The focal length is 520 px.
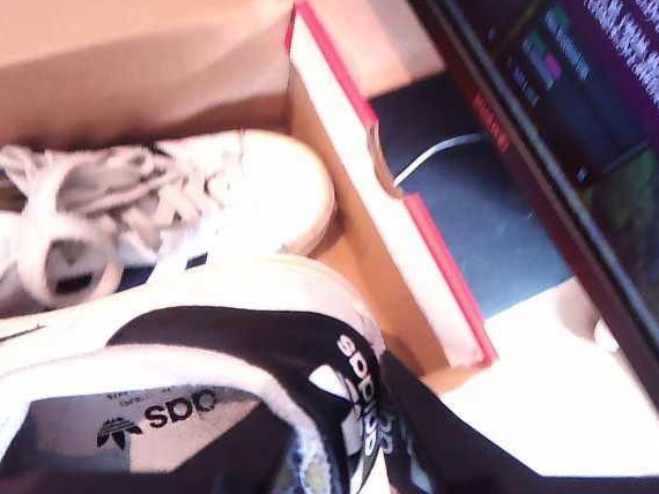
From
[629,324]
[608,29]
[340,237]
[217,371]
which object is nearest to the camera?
[217,371]

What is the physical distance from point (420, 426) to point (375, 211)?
0.612 ft

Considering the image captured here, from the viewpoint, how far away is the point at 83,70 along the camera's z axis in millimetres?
252

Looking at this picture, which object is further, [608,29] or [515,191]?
[515,191]

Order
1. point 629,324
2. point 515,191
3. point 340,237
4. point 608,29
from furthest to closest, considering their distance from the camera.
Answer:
1. point 515,191
2. point 340,237
3. point 629,324
4. point 608,29

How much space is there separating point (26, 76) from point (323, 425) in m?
0.229

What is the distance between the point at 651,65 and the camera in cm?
19.4

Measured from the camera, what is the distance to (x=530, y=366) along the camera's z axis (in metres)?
0.355

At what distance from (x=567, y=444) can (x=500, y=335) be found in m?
0.081

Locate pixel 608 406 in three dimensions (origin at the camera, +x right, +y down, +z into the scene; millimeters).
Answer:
(190, 109, 355)

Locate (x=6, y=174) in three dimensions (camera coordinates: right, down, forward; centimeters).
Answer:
(-14.6, -3.3, 24.3)

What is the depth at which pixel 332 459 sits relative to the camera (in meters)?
0.094

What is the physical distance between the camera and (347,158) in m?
0.278

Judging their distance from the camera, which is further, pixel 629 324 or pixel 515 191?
pixel 515 191

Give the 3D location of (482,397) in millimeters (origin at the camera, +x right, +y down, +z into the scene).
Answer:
(100, 99, 342)

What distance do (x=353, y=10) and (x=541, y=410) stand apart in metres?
0.330

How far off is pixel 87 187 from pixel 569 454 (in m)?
0.325

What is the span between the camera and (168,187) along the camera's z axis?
0.863ft

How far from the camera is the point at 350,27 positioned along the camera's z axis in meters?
0.417

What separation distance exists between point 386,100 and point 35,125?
23.3cm

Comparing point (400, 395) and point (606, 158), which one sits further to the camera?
point (606, 158)

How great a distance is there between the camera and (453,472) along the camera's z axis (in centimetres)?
7.6

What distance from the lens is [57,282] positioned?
22.4 cm
